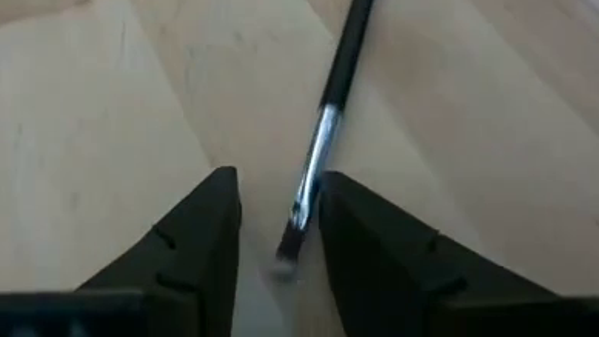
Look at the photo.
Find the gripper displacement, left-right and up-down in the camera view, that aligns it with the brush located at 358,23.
right 1.9 cm, up 3.3 cm
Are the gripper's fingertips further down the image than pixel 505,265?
no
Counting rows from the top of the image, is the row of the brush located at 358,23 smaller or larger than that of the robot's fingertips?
smaller
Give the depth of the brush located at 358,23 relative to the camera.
12.0 cm
